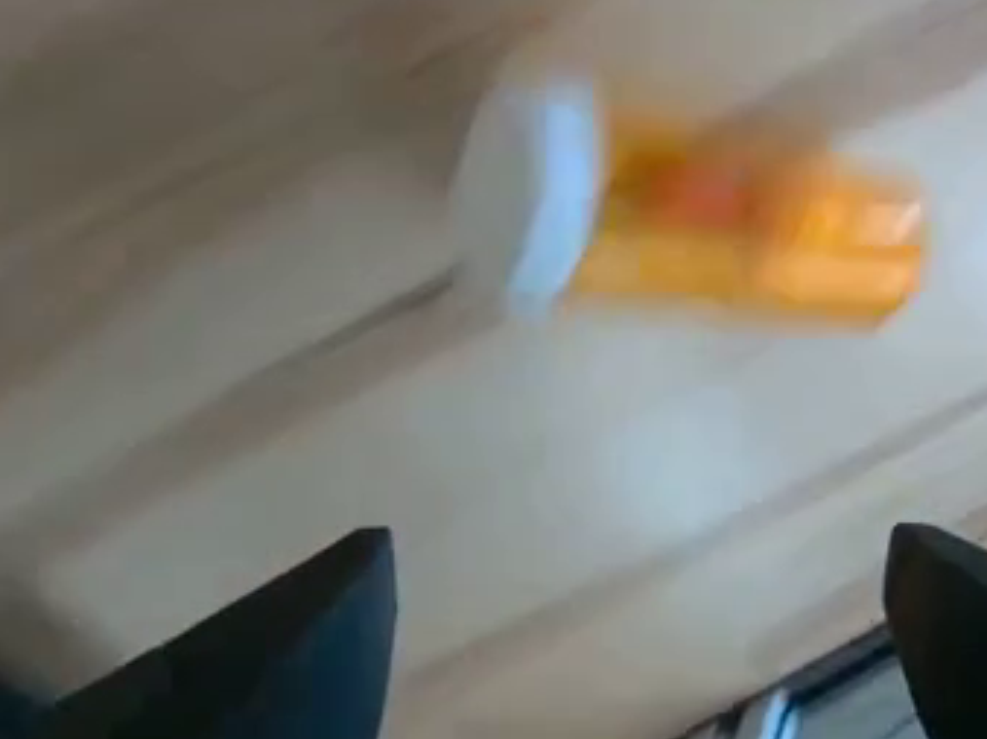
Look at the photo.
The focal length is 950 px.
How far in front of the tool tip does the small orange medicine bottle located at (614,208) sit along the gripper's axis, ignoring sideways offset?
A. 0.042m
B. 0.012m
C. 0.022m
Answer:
C.
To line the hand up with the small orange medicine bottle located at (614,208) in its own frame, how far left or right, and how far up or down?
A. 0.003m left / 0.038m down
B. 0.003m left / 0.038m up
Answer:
B.
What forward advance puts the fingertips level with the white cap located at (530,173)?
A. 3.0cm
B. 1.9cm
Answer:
B.
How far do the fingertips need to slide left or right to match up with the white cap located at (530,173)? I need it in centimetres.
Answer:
1.3cm left
